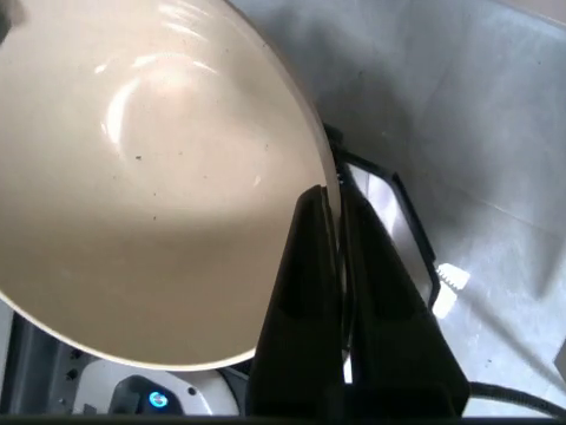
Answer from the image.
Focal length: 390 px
How far back from the lens is the spot at pixel (189, 122)? No need to be exact. Answer: 183 mm
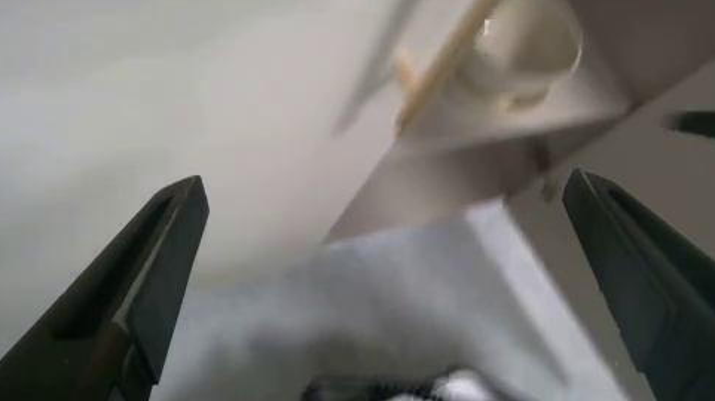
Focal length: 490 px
How far back from the lens is the spot at pixel (565, 361)? No need to be exact. Answer: 889 mm
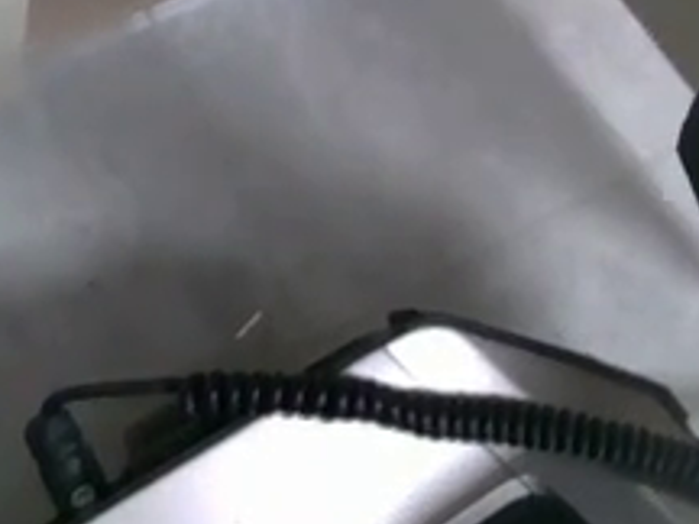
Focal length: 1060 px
How far back from the lens is the spot at pixel (156, 118)? No need to be exact. Answer: 718 mm
